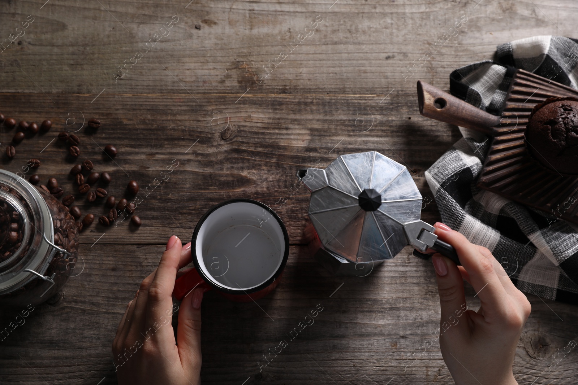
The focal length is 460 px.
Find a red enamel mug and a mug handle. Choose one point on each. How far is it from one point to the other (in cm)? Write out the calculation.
Red enamel mug: pixel (236, 251), depth ≈ 42.7 cm
Mug handle: pixel (188, 284), depth ≈ 40.6 cm
Offset across the image ≈ 4.8 cm
Depth offset = 42.7 - 40.6 = 2.1 cm
Distance = sqrt(offset across the image^2 + depth offset^2) = sqrt(4.8^2 + 2.1^2) = 5.2 cm
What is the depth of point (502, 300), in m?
0.380
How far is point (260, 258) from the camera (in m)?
0.427
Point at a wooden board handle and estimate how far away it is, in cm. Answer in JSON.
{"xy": [453, 109], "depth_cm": 44.9}
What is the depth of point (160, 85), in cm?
48.6
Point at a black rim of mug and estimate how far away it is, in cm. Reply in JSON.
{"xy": [211, 279], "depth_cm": 36.9}
